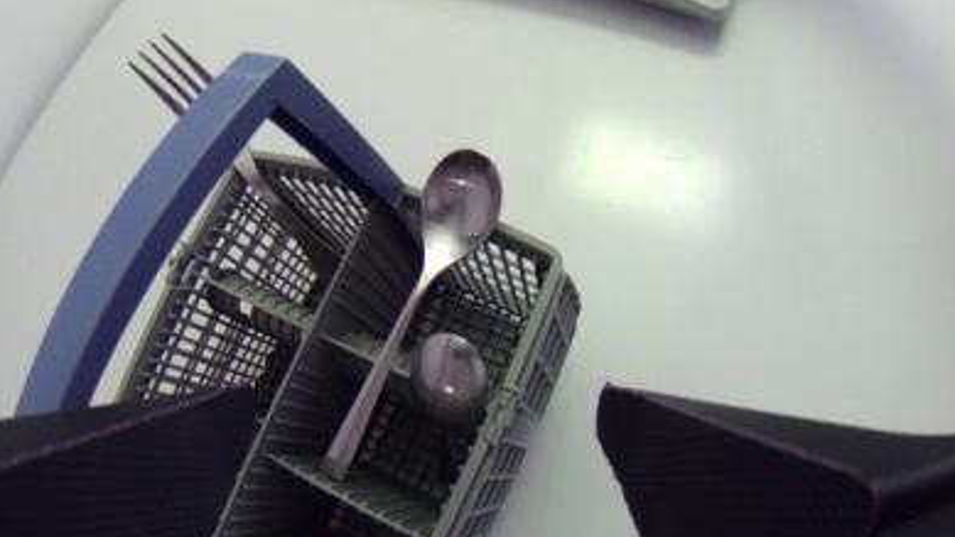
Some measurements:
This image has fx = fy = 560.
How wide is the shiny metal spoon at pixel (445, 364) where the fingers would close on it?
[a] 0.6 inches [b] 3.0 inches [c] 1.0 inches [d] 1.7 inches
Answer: [c]
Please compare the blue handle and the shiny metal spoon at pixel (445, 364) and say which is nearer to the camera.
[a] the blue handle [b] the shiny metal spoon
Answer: [a]
